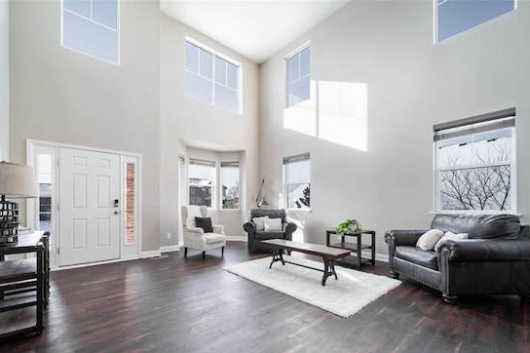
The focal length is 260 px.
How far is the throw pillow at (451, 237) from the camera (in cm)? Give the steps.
Opposite edges: (433, 248), (468, 234)
Actual span ≈ 44.1 cm
Span in the image = sqrt((468 - 433)^2 + (248 - 234)^2) = 38 px
Depth = focal length * actual span / span in the image = 260 * 44.1 / 38 = 301.7 cm
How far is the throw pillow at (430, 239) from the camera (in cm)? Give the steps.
Opposite edges: (437, 229), (422, 250)
Actual span ≈ 32.6 cm
Span in the image = sqrt((437 - 422)^2 + (250 - 229)^2) = 26 px
Depth = focal length * actual span / span in the image = 260 * 32.6 / 26 = 326.0 cm
